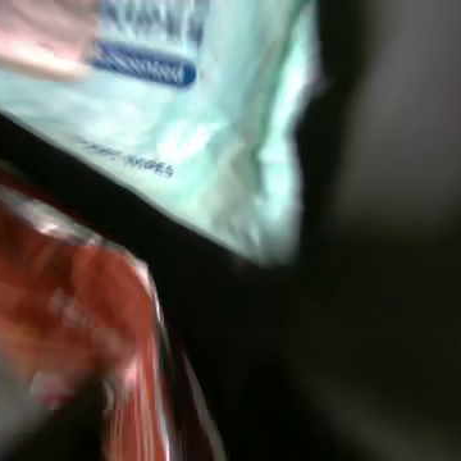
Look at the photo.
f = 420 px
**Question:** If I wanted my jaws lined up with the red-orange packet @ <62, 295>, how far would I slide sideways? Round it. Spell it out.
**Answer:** three centimetres to the left

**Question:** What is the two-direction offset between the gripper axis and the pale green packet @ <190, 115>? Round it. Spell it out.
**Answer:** zero centimetres to the right; six centimetres up

